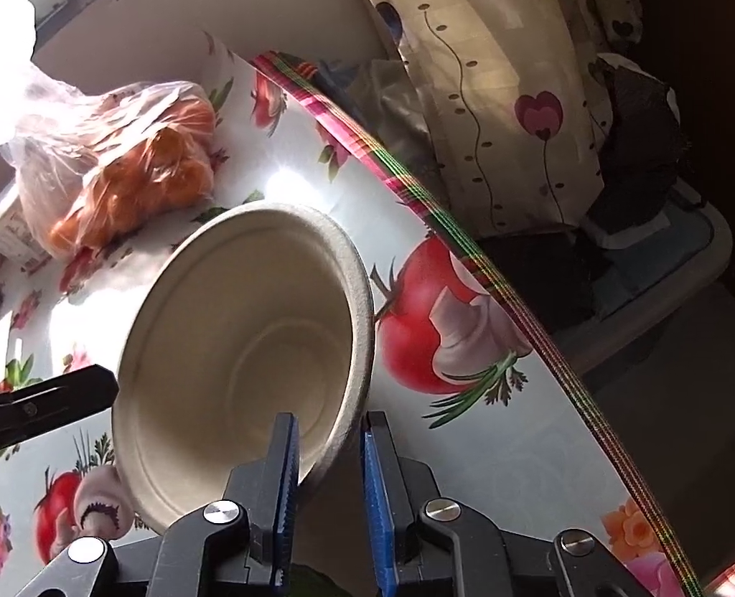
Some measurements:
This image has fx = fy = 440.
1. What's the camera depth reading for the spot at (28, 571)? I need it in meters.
0.176
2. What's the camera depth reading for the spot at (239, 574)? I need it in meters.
0.064
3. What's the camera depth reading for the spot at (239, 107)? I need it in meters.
0.377
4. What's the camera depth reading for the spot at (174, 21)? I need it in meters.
0.455
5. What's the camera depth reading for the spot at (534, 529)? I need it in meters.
0.123
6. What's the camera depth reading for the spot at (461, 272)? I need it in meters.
0.174
